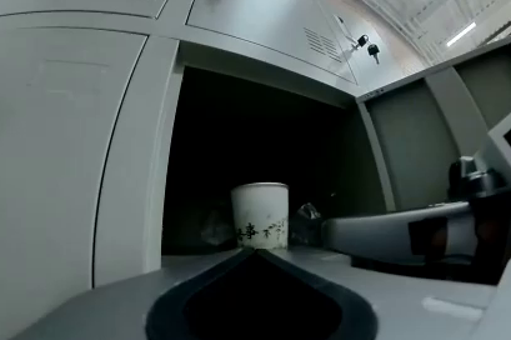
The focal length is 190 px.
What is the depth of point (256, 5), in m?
0.242
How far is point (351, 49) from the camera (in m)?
0.318
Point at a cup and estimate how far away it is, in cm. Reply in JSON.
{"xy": [260, 214], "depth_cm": 19.5}
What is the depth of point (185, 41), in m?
0.167
